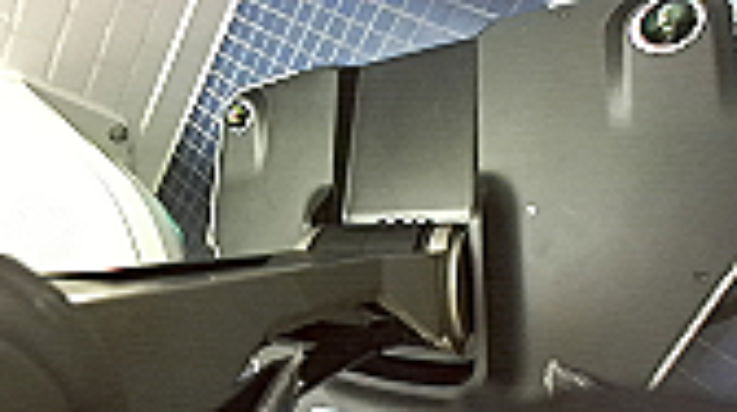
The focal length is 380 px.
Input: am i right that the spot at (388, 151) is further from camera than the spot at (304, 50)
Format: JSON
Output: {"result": false}
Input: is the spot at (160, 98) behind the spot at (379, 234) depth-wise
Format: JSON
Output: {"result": true}
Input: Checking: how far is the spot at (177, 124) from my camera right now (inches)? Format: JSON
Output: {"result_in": 43.7}
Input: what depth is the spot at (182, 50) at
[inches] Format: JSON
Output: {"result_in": 39.5}
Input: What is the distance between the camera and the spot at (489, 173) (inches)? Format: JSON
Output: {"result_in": 16.8}
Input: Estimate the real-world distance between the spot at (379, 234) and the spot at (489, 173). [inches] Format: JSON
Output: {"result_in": 5.6}
